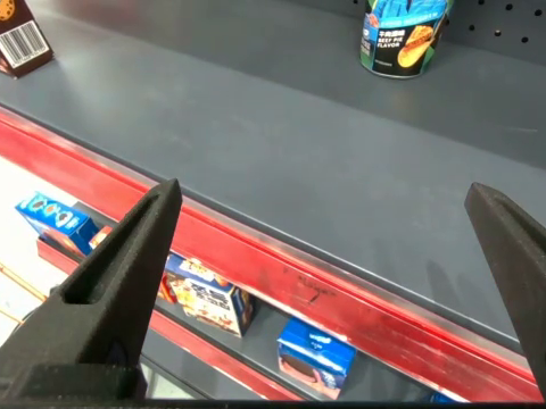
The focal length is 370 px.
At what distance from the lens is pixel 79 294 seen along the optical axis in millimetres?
80

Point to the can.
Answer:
[402, 32]

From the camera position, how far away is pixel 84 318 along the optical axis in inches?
2.81

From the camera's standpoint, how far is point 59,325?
7.0cm

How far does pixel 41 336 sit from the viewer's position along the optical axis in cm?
6.8

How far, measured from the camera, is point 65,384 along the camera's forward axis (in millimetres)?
60

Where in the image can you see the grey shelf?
[314,148]
